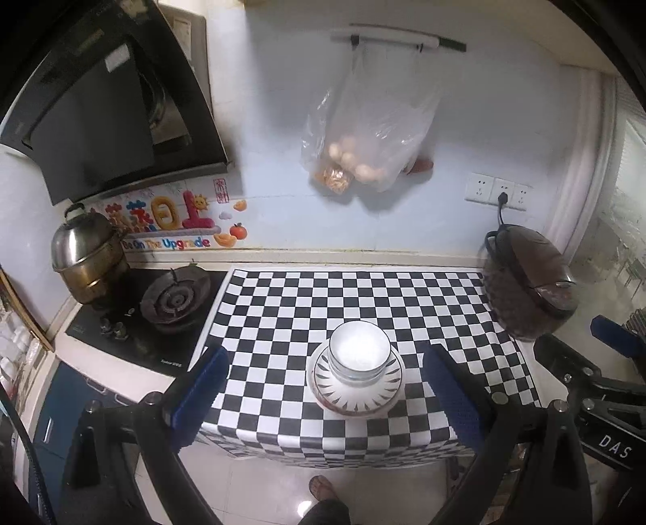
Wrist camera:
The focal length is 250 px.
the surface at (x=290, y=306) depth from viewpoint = 62.6 centimetres.
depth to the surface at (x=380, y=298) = 64.1 centimetres.
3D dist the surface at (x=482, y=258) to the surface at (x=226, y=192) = 82.7 centimetres.
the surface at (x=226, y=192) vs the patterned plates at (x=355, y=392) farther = The surface at (x=226, y=192).
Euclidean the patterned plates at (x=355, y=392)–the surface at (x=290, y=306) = 28.4 centimetres.
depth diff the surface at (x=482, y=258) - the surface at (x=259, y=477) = -11.0 centimetres.
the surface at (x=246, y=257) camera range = 77.6 centimetres.
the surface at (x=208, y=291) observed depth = 62.8 centimetres.
